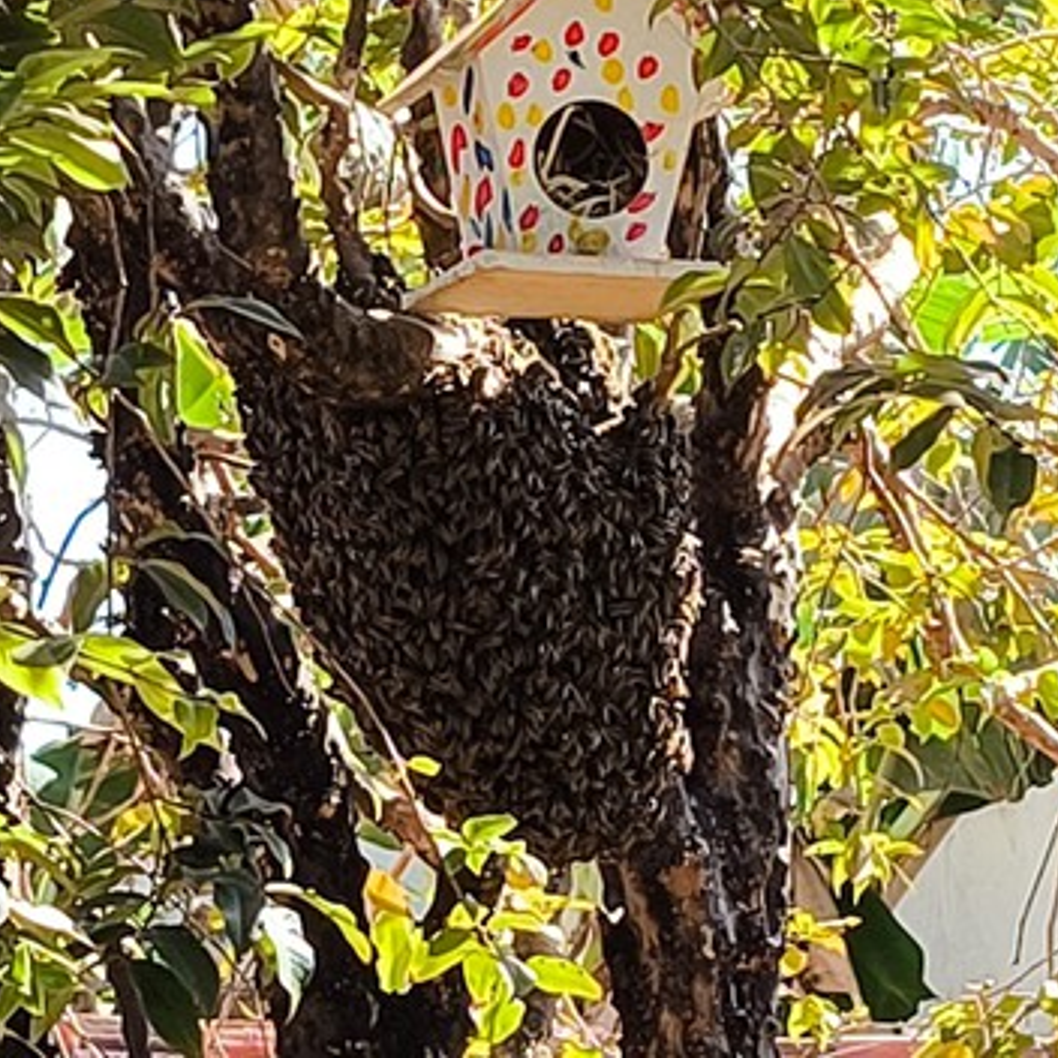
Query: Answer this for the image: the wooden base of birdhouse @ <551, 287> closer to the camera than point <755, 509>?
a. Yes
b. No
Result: a.
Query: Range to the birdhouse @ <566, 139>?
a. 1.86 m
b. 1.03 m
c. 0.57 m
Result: a.
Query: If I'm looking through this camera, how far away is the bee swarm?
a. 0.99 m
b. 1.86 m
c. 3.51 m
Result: b.
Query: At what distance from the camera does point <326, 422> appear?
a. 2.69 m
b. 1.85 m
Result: b.
